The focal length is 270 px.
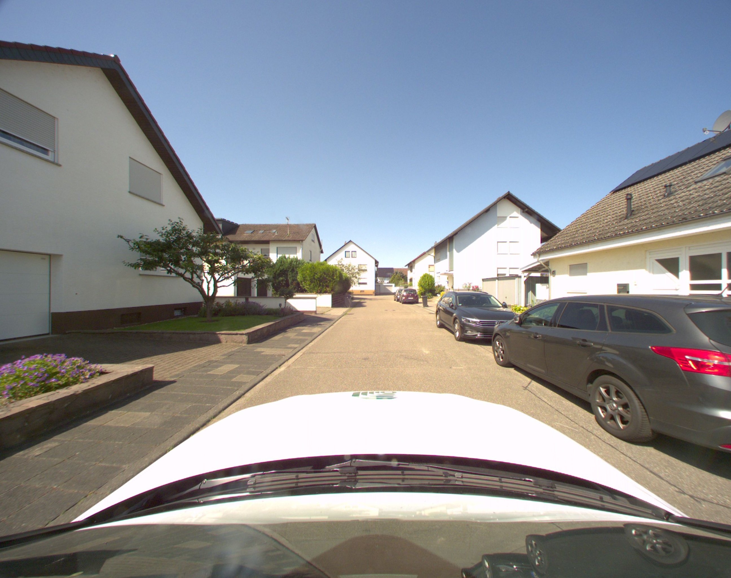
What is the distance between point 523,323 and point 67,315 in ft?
37.6

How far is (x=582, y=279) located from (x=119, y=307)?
17.9 meters

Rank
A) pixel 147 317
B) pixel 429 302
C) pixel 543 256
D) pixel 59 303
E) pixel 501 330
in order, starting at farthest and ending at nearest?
pixel 429 302, pixel 543 256, pixel 147 317, pixel 59 303, pixel 501 330

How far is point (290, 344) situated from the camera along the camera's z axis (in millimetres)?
7540

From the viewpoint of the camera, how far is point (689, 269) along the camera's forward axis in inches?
313

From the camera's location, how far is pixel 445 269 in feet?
114

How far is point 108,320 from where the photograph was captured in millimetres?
8672

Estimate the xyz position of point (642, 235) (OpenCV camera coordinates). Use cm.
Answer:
(861, -162, 866)

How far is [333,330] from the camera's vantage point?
1025 centimetres

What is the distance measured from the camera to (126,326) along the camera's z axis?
932 cm

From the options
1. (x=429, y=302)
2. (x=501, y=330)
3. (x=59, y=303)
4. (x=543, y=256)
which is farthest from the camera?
(x=429, y=302)

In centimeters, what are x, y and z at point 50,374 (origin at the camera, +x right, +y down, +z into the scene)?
(-392, 105, 335)

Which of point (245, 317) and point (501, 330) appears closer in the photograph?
point (501, 330)

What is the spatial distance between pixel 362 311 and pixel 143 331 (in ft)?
42.8

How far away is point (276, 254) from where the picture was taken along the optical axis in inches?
1314

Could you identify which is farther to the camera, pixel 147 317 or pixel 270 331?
pixel 147 317

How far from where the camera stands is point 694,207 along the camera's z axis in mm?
7475

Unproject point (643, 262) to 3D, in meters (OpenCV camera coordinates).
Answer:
(9.22, -0.83, 9.23)

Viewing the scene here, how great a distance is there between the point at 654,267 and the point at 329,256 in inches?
2024

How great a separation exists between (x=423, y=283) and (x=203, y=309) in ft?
83.2

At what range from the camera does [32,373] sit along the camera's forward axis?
10.7 ft

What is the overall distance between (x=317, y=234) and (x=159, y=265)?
107 ft
